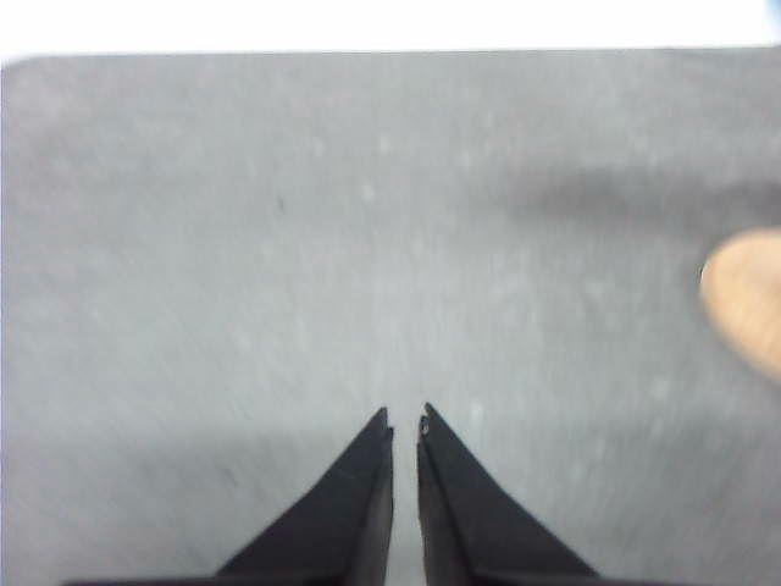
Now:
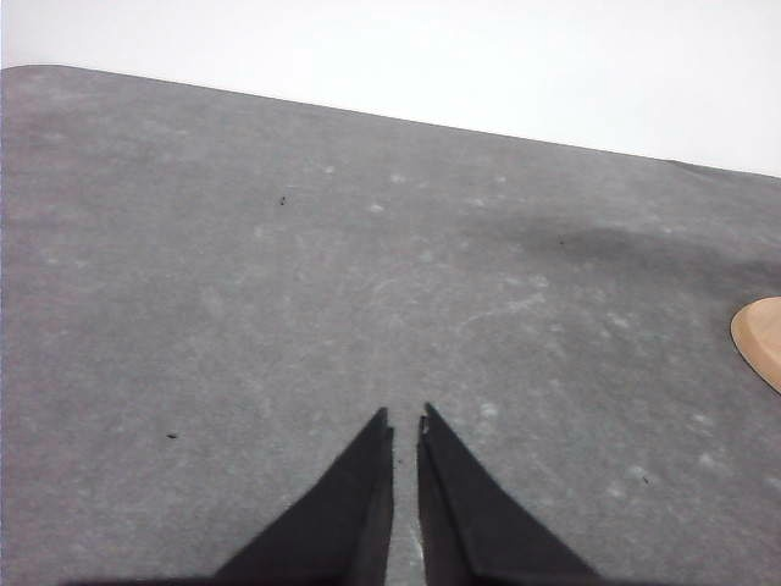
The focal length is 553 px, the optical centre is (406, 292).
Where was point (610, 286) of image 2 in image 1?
[590, 245]
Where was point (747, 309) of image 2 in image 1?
[718, 253]
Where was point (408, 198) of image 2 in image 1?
[396, 169]
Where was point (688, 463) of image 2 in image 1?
[642, 433]
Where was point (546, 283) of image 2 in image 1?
[528, 256]
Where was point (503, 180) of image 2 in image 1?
[490, 121]
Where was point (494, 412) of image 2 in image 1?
[480, 408]
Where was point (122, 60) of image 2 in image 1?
[97, 41]
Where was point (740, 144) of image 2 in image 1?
[742, 20]
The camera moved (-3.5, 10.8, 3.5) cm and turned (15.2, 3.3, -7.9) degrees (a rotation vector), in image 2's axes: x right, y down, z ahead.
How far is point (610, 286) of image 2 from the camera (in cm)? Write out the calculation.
Same point in image 1: (590, 245)
Lens distortion: small
Without the rotation = (590, 245) rotated by (-15.2, -3.3, 7.9) degrees = (553, 416)
Disparity in y = 416 − 286 = 130 px
Pixels from centre = 416 − 292 = 124 px
Depth = (focal length × move down − pixels from centre × move ahead) / disparity = (553 × 10.8 − 124 × 3.5) / 130 = (5972.4 − 434) / 130 = 5538.4 / 130 = 42.6 cm
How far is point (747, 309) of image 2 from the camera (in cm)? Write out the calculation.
Same point in image 1: (718, 253)
Lens distortion: small
Without the rotation = (718, 253) rotated by (-15.2, -3.3, 7.9) degrees = (677, 441)
Disparity in y = 441 − 309 = 132 px
Pixels from centre = 441 − 292 = 149 px
Depth = (focal length × move down − pixels from centre × move ahead) / disparity = (553 × 10.8 − 149 × 3.5) / 132 = (5972.4 − 521.5) / 132 = 5450.9 / 132 = 41.3 cm
